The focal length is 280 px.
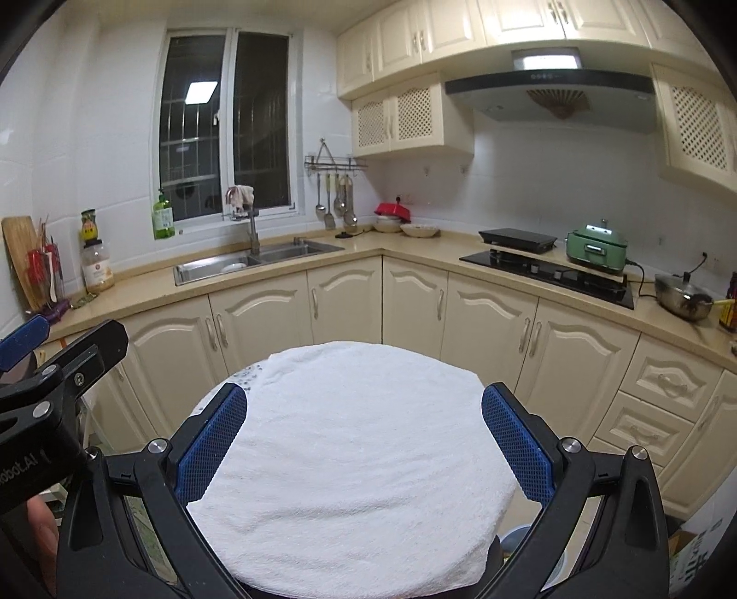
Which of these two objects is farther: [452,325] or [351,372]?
[452,325]

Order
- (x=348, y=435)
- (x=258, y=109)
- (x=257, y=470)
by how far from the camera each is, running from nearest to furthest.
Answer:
(x=257, y=470)
(x=348, y=435)
(x=258, y=109)

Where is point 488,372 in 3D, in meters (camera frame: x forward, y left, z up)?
(1.077, -0.525, -0.290)

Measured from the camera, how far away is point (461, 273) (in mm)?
1060

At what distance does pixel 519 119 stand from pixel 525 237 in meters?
0.672

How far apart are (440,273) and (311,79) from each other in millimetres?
1523

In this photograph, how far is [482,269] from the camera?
1.004 m

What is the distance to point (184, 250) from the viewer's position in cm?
129.0

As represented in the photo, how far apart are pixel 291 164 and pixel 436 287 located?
1161 millimetres

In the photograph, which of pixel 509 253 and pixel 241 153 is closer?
pixel 509 253

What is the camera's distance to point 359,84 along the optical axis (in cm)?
137.9

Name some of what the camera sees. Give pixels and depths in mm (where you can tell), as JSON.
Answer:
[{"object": "blue bin", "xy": [514, 539]}, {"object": "white towel", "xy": [349, 460], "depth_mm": 364}]

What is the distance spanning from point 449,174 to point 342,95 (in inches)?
35.32

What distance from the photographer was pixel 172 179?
122.2cm

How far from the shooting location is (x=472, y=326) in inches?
42.86

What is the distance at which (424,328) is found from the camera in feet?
4.285

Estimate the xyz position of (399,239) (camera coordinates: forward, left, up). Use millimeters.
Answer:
(1583, -213, 363)

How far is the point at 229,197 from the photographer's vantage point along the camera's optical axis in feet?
4.058
